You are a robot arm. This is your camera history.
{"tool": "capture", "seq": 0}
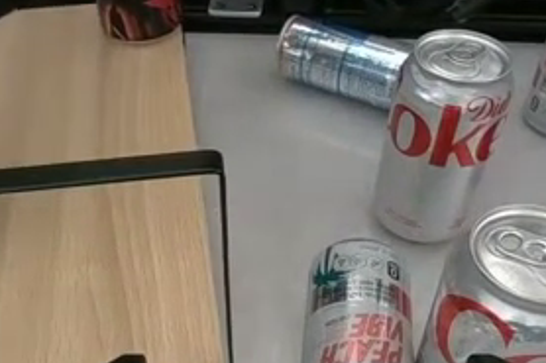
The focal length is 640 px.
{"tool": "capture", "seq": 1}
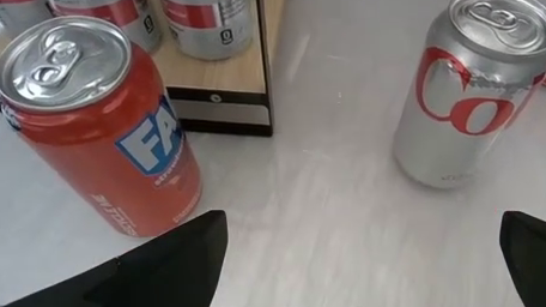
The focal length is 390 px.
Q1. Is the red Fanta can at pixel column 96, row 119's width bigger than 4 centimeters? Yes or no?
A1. yes

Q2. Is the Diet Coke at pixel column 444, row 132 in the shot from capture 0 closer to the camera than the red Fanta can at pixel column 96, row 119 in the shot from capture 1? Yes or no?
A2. no

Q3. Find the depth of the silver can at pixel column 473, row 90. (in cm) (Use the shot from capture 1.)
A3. roughly 19.3 centimeters

